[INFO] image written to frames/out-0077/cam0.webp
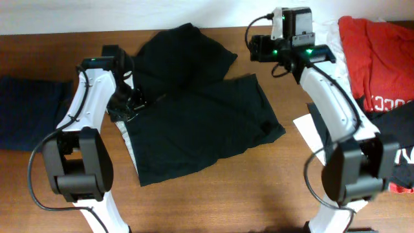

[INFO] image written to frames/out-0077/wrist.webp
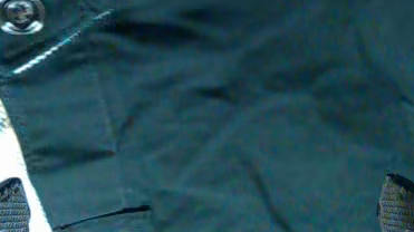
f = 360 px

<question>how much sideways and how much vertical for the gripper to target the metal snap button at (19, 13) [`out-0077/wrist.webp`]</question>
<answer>left: 71 millimeters, then up: 30 millimeters</answer>
